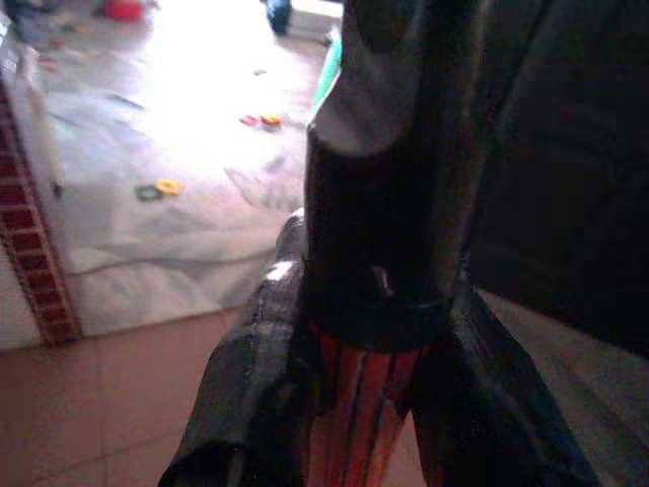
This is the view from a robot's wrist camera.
Depth reading at point x=38, y=248?
A: 110.4 centimeters B: 70.9 centimeters
Answer: B
Looking at this photo, what's the depth of the red handle at pixel x=357, y=407?
A: 1.7 centimeters B: 3.5 centimeters C: 7.2 centimeters D: 0.8 centimeters
Answer: C
Which one is farther, camera-wise: point x=49, y=362 or point x=173, y=284?
A: point x=173, y=284 B: point x=49, y=362
Answer: A
